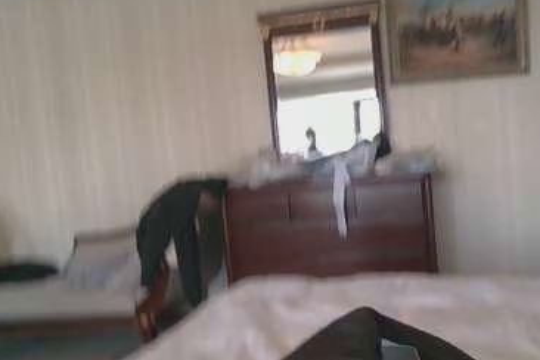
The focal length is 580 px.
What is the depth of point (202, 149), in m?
3.700
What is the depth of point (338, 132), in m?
3.507
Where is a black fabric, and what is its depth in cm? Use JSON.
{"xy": [168, 219], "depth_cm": 289.0}
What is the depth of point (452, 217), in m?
3.502
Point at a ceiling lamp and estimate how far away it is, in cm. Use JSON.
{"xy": [294, 62], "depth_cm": 350.0}
